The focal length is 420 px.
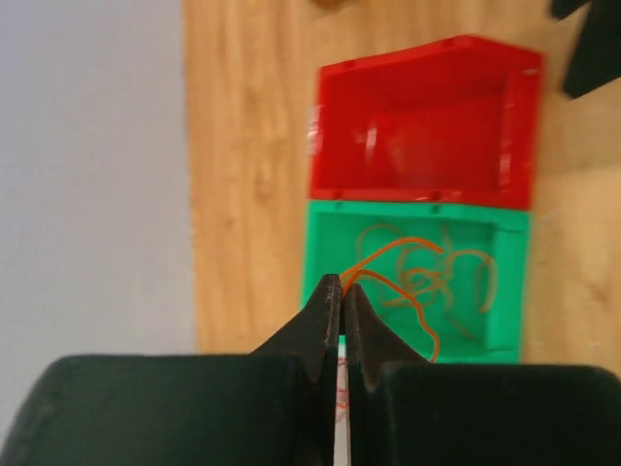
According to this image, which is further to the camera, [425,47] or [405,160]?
[405,160]

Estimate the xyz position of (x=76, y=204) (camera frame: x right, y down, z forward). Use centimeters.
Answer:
(-27.3, -3.3, 51.2)

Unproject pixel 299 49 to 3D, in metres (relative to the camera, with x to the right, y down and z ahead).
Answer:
(-0.012, -0.216, 0.499)

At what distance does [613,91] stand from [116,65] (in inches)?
22.25

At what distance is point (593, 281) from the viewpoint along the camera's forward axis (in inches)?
11.80

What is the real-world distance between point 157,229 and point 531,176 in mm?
469

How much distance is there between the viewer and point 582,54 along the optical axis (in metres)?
0.19

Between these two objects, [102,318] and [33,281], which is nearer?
[33,281]

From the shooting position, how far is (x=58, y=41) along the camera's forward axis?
52.0 centimetres

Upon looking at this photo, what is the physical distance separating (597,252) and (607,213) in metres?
0.03

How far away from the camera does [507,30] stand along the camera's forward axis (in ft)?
1.14

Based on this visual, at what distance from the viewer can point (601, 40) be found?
0.18 m

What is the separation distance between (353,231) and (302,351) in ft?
1.10

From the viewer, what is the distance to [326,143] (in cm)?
38.1

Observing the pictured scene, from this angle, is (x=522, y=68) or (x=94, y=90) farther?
(x=94, y=90)

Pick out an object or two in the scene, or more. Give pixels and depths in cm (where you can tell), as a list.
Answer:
- thin orange cable (411, 241)
- green bin (314, 252): 37.8 cm

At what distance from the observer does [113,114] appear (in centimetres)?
55.9

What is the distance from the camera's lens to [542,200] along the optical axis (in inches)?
12.78
